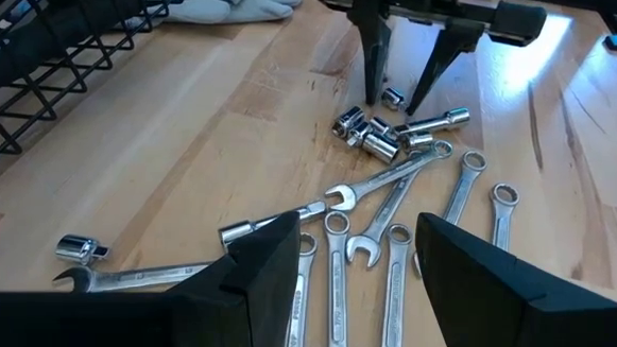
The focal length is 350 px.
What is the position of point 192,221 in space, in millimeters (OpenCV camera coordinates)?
(-77, 32, 230)

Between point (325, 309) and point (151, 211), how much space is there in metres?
0.131

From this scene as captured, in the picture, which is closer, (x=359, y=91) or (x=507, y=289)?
(x=507, y=289)

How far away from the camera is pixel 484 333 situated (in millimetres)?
67

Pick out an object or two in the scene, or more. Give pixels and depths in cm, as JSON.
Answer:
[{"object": "wrenches", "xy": [394, 278], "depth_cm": 20.8}]

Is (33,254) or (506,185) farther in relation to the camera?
(506,185)

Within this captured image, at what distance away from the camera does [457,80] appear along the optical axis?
1.159ft

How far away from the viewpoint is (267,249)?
7.9 cm

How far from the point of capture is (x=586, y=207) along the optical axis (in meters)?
0.254

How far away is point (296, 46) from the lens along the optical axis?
1.239 feet

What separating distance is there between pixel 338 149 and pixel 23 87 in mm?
278

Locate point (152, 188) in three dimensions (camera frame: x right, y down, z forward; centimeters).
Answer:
(-11.0, 1.0, 24.5)

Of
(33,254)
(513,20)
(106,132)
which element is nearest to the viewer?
(33,254)

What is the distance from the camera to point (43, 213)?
0.745ft

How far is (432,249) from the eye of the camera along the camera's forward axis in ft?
0.294

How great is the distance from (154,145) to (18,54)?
101 millimetres

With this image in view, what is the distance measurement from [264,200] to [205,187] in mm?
44

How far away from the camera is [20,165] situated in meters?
0.251
